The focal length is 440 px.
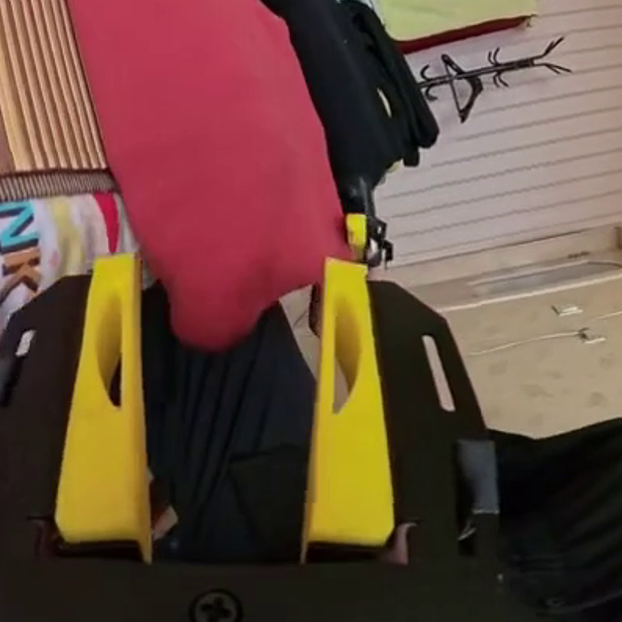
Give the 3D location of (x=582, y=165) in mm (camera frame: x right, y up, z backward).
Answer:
(1717, 846, -2418)

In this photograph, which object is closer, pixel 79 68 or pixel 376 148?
pixel 79 68

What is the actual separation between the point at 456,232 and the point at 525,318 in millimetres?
1187

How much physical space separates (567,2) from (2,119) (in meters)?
3.11

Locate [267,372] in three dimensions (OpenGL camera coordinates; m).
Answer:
(-0.045, -0.065, -0.463)

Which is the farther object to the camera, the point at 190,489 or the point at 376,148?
the point at 376,148

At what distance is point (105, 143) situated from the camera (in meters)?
0.21

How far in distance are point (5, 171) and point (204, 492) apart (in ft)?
1.20

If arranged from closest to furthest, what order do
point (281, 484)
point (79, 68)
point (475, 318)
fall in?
point (79, 68), point (281, 484), point (475, 318)

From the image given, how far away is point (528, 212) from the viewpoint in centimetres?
260.7

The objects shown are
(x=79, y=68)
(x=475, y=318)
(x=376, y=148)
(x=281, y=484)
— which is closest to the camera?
(x=79, y=68)

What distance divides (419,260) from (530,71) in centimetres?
137.4

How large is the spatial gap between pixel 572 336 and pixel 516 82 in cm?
167.2

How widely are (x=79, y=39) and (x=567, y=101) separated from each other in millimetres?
2902

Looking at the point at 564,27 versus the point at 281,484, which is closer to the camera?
the point at 281,484

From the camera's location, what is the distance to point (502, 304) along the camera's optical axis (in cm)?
190.7

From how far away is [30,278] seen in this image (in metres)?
0.16

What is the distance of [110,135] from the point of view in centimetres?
21.1

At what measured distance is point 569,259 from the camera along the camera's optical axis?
264.2 centimetres

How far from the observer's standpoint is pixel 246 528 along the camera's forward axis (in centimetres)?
40.3

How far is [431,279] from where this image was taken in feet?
9.46

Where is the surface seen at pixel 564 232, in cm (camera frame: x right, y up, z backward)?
(165.1, 46.2, -261.5)

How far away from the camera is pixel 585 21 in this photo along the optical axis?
207.6cm
